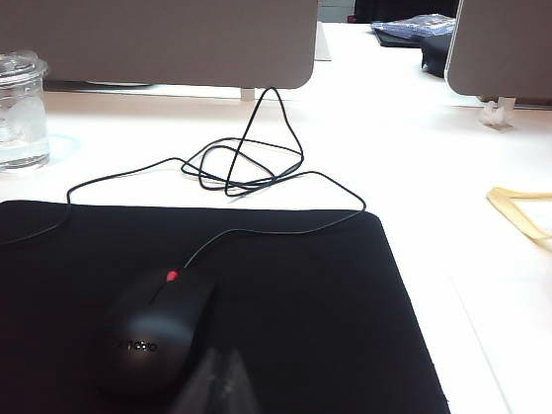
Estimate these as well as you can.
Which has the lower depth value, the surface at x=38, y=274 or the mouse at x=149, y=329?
The mouse at x=149, y=329
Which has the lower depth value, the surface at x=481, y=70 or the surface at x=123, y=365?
The surface at x=123, y=365
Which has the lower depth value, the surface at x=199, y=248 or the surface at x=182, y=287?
The surface at x=182, y=287
